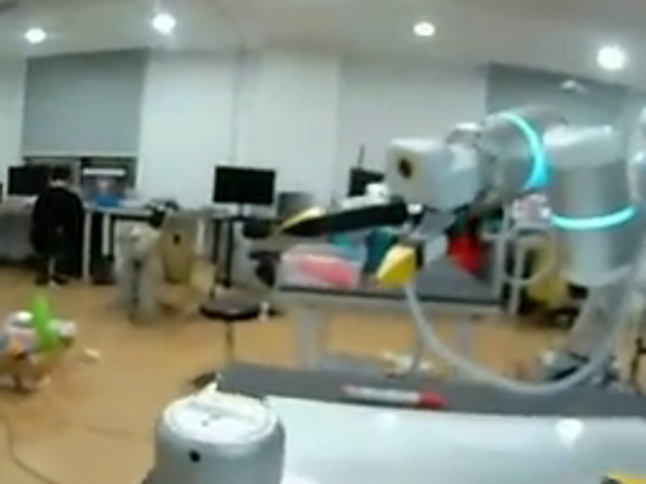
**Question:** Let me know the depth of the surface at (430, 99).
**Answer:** Approximately 4763 millimetres.

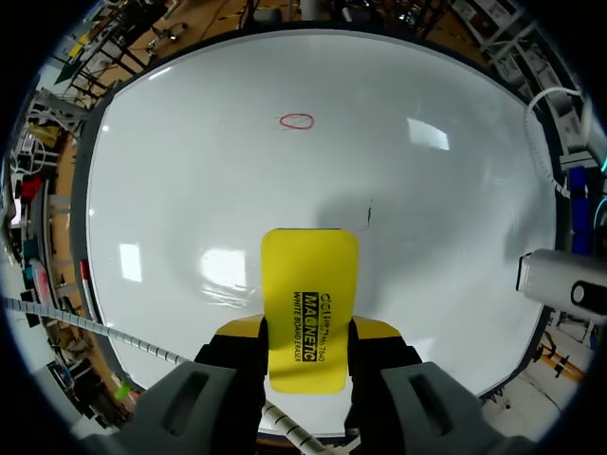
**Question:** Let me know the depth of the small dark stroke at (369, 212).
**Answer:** Approximately 167 millimetres.

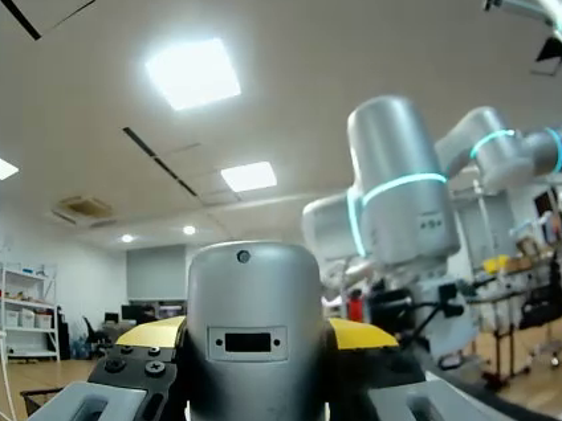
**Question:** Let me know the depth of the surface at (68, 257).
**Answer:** Approximately 4096 millimetres.

